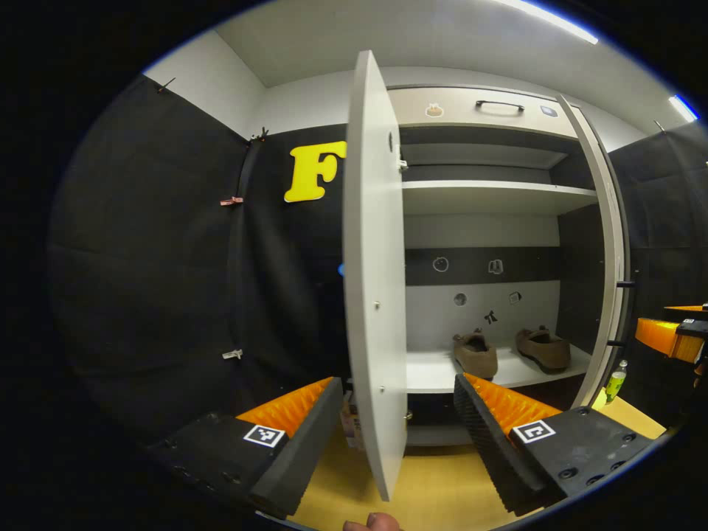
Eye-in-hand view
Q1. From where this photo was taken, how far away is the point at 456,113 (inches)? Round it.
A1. 15 in.

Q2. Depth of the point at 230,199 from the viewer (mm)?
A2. 934 mm.

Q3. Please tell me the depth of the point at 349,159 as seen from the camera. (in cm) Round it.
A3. 17 cm.

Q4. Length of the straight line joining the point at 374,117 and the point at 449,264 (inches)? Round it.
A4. 21 in.

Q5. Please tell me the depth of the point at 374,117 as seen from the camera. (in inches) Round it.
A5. 8 in.

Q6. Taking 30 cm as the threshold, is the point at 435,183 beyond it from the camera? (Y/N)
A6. Y.

